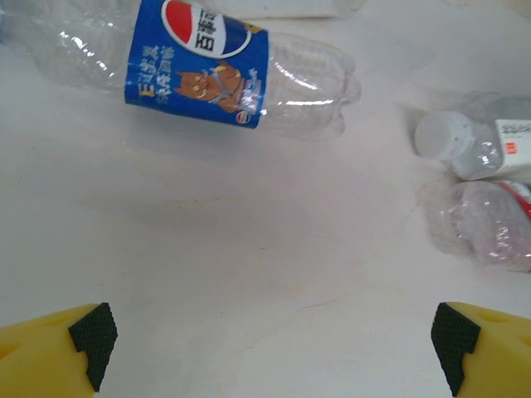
(1) One person says the blue-labelled bottle @ column 199, row 62 is left of the red-labelled bottle @ column 489, row 224 in the camera view; another says right. Which word did the correct person use: right or left?
Solution: Left
(2) Which half of the frame is the worse place to drop a tool that must not touch the white-capped bottle @ column 477, row 145, left or right?
Solution: Right
(3) If someone wants to set a spoon beside the red-labelled bottle @ column 489, row 224 on the side opposite the gripper, which side, right or left, in the camera's view should they use?
Solution: Right
(4) From the wrist camera's view, if the gripper slides right, is it moving away from or toward the white-capped bottle @ column 477, row 145?
Solution: Toward
(5) If the picture were mirrored top-to-bottom, would the blue-labelled bottle @ column 199, row 62 then sit nearer the bottom edge than the red-labelled bottle @ column 489, row 224?
Solution: Yes
